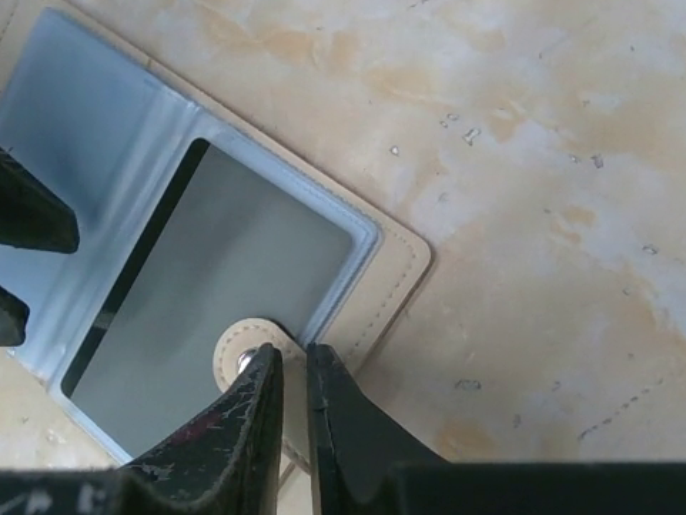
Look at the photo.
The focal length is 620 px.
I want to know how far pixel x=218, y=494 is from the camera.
Pixel x=218, y=494 sits about 2.4in away.
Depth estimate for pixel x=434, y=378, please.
5.8in, roughly.
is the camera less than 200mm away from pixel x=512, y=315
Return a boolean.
true
